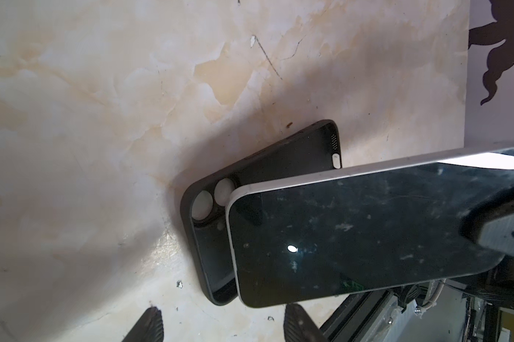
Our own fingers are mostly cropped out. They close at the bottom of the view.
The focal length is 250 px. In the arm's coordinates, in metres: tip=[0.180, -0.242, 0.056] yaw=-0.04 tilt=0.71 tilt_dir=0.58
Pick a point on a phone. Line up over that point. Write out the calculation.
Phone: at (362, 235)
Spot straight below the gripper: (166, 276)
Gap right in the image ≈ 0.075 m
Gap up in the image ≈ 0.024 m
Image right, in the arm's axes = (cos(yaw), sin(yaw)) = (cos(-0.04), sin(-0.04)) = (0.999, -0.040)
Image up, in the arm's axes = (-sin(yaw), cos(yaw)) = (0.040, 0.999)
Move = gap right × image right + gap up × image up = 0.075 × (0.999, -0.040) + 0.024 × (0.040, 0.999) = (0.076, 0.021) m
New position = tip + move = (0.180, -0.242) + (0.076, 0.021) = (0.256, -0.221) m
Length of the move = √(0.076² + 0.021²) = 0.079 m
Lined up before the move (within 0.02 m)? 0.079 ≥ 0.02, so no
